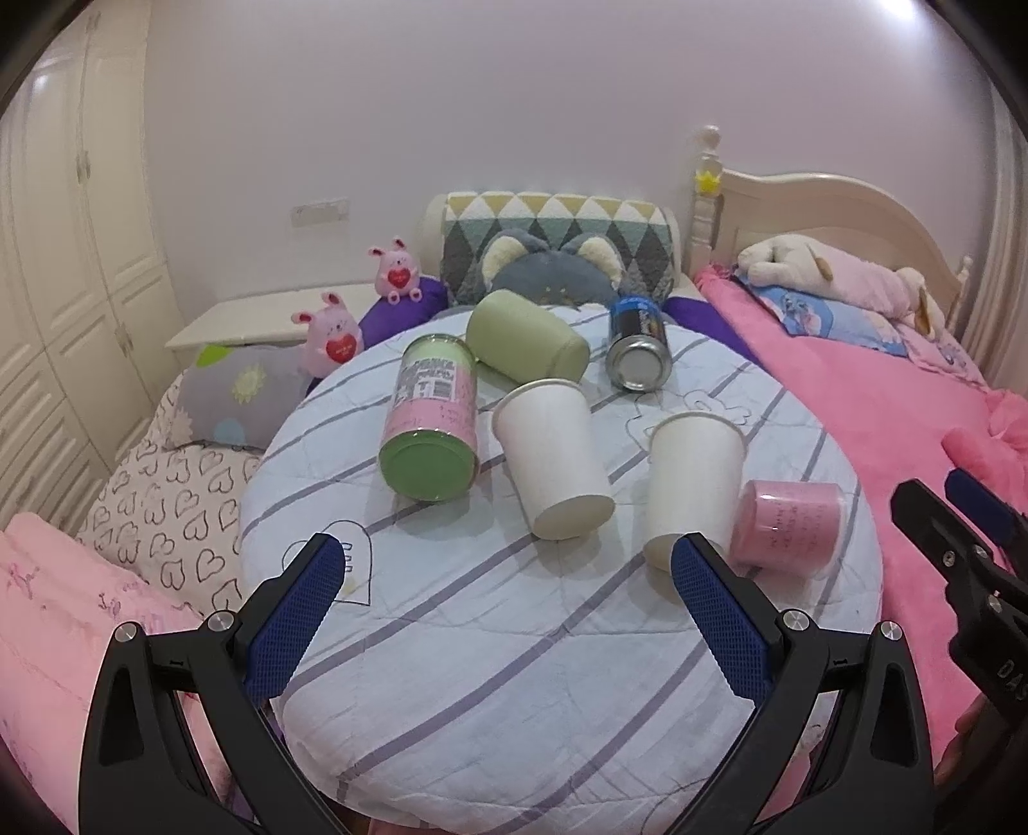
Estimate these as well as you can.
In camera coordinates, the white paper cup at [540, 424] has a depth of 24.7 cm.
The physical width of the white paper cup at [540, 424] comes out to 5.4 cm.
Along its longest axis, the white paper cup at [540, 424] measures 10.4 cm.
